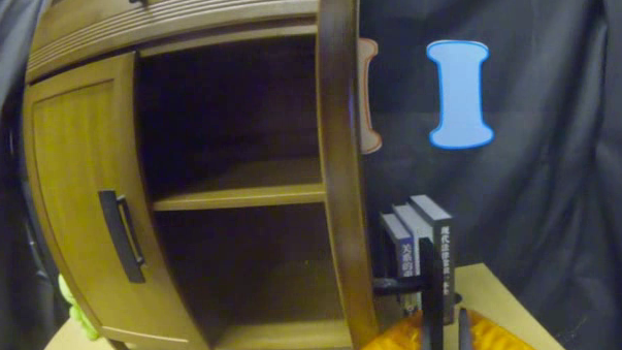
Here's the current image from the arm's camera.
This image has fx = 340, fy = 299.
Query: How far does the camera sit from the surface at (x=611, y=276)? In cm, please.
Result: 52.5 cm
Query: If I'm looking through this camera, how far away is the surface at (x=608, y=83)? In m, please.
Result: 0.533 m
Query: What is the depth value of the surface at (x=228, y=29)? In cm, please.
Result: 24.7 cm
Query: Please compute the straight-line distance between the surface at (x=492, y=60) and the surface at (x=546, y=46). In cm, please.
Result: 15.6 cm
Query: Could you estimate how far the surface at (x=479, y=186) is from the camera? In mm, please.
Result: 674 mm
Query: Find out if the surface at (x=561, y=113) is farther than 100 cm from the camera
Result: nope
